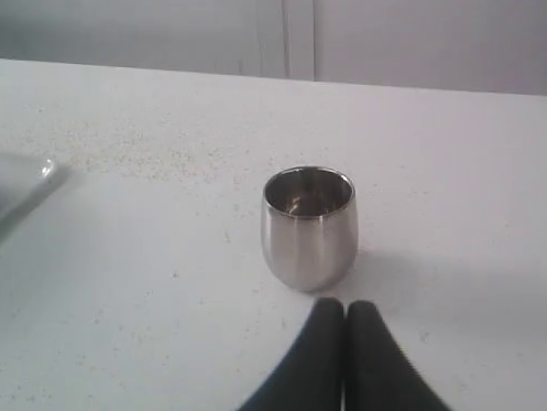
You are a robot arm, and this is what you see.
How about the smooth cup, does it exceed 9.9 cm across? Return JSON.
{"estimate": false}
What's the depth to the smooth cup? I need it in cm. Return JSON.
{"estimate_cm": 38.6}
